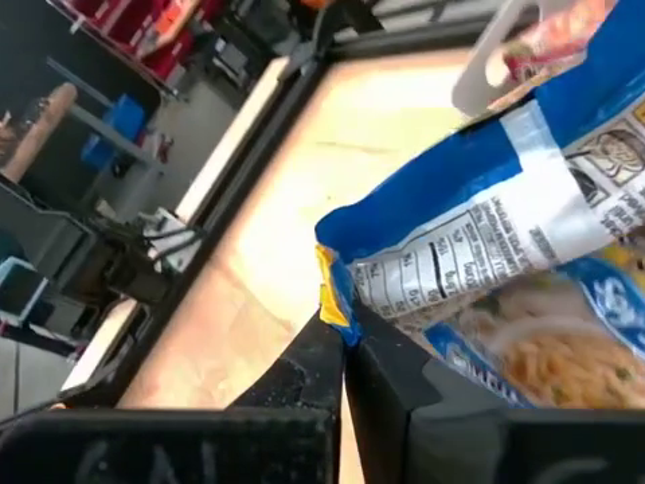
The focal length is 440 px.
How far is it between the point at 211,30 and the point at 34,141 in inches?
47.24

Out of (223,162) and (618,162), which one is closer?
(618,162)

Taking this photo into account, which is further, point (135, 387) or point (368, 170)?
point (135, 387)

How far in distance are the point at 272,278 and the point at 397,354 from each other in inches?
14.11

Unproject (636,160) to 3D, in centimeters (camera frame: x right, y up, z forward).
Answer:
(8.3, 2.2, 12.0)

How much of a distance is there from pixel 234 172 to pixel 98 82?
12.667 feet

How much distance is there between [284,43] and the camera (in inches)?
108.73

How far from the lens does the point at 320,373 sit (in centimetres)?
6.8

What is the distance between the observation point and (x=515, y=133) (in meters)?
0.12

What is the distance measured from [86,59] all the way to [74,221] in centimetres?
395.0

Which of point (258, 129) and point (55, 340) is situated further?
point (55, 340)

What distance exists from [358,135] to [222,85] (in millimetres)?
2529

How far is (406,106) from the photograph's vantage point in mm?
417

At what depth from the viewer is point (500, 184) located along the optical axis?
12.2 centimetres

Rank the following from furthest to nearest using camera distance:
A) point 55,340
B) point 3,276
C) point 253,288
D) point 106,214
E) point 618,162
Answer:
point 106,214, point 55,340, point 3,276, point 253,288, point 618,162

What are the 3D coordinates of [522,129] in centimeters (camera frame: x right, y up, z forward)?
(5.4, 3.1, 12.2)

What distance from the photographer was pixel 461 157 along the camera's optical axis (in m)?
0.12

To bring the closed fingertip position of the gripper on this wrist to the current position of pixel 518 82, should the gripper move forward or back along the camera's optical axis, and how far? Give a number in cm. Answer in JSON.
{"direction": "forward", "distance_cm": 14.8}

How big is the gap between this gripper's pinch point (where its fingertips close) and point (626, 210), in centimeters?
8.1

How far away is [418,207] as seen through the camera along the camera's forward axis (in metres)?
0.12

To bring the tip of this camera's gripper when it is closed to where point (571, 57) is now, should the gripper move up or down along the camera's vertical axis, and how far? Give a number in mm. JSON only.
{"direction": "up", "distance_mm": 108}

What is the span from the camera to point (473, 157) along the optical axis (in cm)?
12.3

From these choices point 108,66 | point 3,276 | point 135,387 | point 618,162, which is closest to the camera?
point 618,162

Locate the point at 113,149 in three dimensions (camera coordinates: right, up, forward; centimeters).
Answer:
(-157.1, 69.1, 315.9)

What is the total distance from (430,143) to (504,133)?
25.9 centimetres

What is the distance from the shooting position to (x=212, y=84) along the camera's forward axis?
2.80 meters

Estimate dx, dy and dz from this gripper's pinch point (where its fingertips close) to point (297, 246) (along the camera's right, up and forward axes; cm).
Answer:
(-2.8, 1.4, 31.5)
